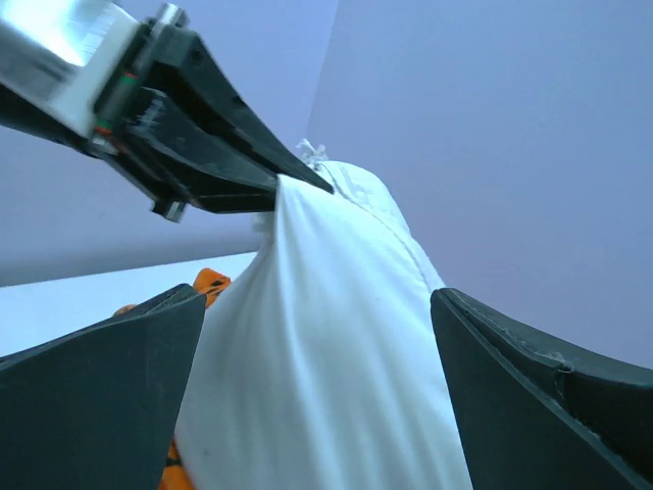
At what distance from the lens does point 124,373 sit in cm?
9.3

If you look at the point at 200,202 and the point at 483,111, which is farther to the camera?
the point at 483,111

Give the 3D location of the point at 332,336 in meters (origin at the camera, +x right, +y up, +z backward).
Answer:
(0.004, -0.047, -0.201)

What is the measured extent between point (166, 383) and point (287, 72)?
2.773 ft

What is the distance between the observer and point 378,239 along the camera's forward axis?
0.223 meters

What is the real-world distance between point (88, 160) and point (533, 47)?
2.511 feet

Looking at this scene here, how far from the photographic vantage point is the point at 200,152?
0.192 metres

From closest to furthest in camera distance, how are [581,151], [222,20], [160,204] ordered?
[160,204] → [581,151] → [222,20]

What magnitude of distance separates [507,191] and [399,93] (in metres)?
0.280

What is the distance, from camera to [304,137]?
0.985 meters

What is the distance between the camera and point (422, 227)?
738 millimetres

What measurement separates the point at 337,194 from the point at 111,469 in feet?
0.610

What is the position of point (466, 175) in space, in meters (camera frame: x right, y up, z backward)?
(0.234, 0.110, -0.656)

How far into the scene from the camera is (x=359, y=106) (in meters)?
0.826

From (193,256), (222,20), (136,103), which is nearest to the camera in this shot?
(136,103)

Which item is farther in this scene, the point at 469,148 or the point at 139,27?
the point at 469,148

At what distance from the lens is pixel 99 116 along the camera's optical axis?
6.74 inches

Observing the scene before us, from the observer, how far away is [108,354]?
88 mm

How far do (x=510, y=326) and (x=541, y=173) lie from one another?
1.782 feet

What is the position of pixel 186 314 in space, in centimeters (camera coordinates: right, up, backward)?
(-4.2, -2.2, -12.0)

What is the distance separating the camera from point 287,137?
0.956 meters

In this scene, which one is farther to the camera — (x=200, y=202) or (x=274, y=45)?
(x=274, y=45)

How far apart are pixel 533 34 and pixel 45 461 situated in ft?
2.214
